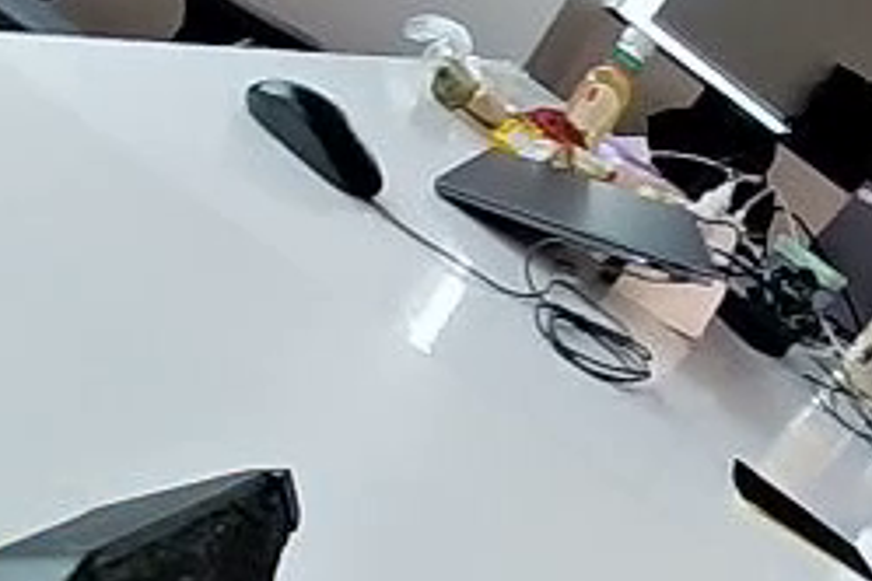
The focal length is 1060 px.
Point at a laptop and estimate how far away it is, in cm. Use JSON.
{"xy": [537, 201], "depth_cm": 89.1}
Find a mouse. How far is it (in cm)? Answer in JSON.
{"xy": [295, 113], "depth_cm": 67.3}
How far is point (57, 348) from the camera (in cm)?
33.5
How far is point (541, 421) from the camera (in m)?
0.55
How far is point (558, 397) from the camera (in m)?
0.61
